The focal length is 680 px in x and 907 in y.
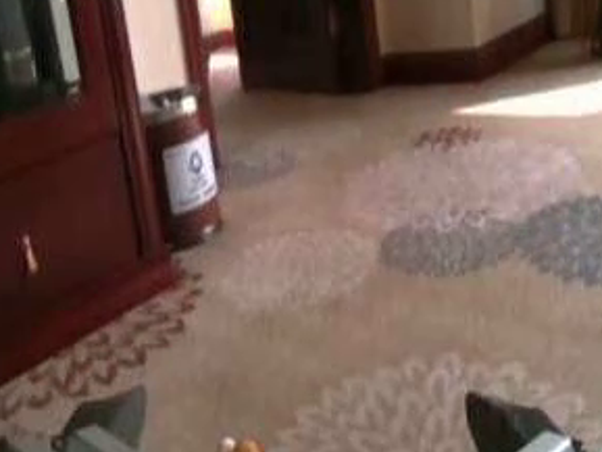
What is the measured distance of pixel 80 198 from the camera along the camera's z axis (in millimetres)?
1285

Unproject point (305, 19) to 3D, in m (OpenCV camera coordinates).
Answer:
(0.013, -0.638, 2.750)

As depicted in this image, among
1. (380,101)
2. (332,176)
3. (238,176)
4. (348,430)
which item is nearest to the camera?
(348,430)

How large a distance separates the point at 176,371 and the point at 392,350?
35.6 cm

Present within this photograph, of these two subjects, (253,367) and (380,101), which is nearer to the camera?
(253,367)

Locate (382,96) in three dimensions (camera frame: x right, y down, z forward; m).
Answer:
(0.298, -0.366, 2.527)

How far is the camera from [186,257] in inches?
60.62

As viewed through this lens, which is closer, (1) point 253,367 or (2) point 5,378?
(1) point 253,367

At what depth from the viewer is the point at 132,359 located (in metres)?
1.18

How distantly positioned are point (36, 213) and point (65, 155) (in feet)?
0.32

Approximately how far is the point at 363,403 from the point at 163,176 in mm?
741

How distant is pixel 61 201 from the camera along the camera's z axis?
1259 mm

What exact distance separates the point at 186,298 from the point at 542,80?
1.47m

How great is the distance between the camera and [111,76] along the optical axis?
1307 mm

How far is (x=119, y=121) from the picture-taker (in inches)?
52.29

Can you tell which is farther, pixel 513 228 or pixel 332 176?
pixel 332 176

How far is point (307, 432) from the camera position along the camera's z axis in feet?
3.05

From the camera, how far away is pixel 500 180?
5.198 ft

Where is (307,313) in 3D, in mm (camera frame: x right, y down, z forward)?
(9, 114, 1210)

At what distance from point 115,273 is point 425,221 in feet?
2.14

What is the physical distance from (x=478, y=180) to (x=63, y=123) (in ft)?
3.08

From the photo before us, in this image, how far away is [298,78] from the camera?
2.86 metres

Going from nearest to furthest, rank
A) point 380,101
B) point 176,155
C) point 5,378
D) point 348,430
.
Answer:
point 348,430 → point 5,378 → point 176,155 → point 380,101
